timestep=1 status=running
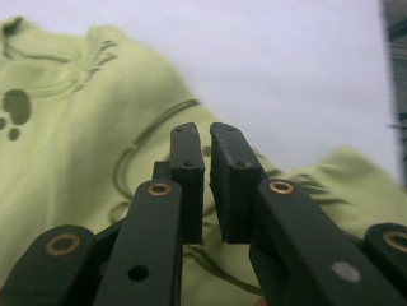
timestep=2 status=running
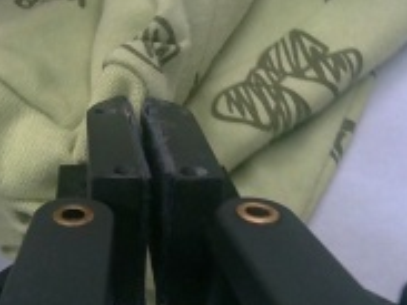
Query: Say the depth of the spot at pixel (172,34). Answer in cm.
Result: 11.6
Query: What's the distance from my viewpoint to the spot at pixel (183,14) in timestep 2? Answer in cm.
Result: 11.8
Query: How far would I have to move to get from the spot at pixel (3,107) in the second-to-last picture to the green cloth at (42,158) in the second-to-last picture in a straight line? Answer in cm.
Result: 5.2
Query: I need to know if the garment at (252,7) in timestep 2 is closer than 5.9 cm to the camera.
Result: no
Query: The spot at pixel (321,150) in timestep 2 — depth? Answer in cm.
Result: 12.2
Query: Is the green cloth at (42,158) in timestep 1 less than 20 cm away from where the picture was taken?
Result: yes
